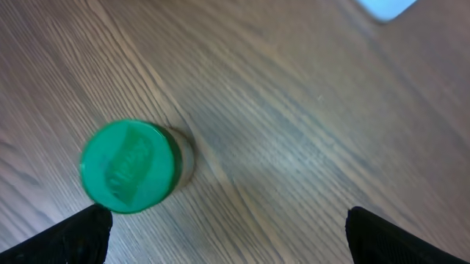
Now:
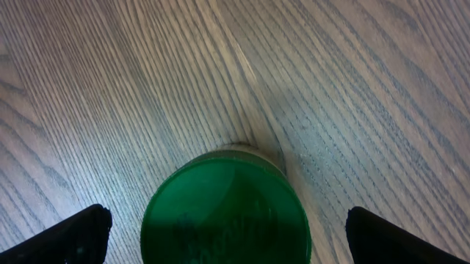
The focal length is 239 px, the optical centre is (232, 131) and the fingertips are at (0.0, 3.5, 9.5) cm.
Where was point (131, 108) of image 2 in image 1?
[81, 119]
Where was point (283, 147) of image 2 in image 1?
[189, 124]
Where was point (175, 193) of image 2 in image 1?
[96, 144]
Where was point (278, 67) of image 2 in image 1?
[178, 74]
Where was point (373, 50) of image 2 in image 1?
[237, 52]
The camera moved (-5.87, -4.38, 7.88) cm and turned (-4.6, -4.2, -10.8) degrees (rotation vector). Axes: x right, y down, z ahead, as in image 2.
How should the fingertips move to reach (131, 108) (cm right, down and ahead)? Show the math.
In image 1: (81, 119)
Lens distortion: small
Without the rotation = (81, 119) rotated by (4.6, 4.2, 10.8) degrees = (109, 75)
Shift in y = 75 - 108 = -33 px
Pixels from centre = 75 - 131 = -56 px
Depth = (focal length · move down - pixels from centre · move ahead) / shift = (239 · (-4.38) - (-56) · 7.88) / (-33) = (-1046.82 - (-441.28)) / (-33) = -605.54 / (-33) = 18.3 cm
Right of the camera = (x - centre x) · depth / focal length = (131 - 232) · 18.3 / 239 = -7.7 cm
Down from the camera = (y - centre y) · depth / focal length = (108 - 131) · 18.3 / 239 = -1.8 cm
From the fingertips = (right, down, depth) - fingertips = (-7.7, -1.8, 18.3) - (0.0, 3.5, 9.5) = (-7.7, -5.3, 8.8) cm
Between the fingers? no
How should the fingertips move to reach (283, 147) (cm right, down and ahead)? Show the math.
In image 1: (189, 124)
Lens distortion: small
Without the rotation = (189, 124) rotated by (4.6, 4.2, 10.8) degrees = (210, 99)
Shift in x = 210 - 283 = -73 px
Pixels from centre = 210 - 232 = -22 px
Depth = (focal length · move right - pixels from centre · move ahead) / shift = (239 · (-5.87) - (-22) · 7.88) / (-73) = (-1402.93 - (-173.36)) / (-73) = -1229.57 / (-73) = 16.8 cm
Right of the camera = (x - centre x) · depth / focal length = (283 - 232) · 16.8 / 239 = 3.6 cm
Down from the camera = (y - centre y) · depth / focal length = (147 - 131) · 16.8 / 239 = 1.1 cm
From the fingertips = (right, down, depth) - fingertips = (3.6, 1.1, 16.8) - (0.0, 3.5, 9.5) = (3.6, -2.4, 7.3) cm
Between the fingers? no
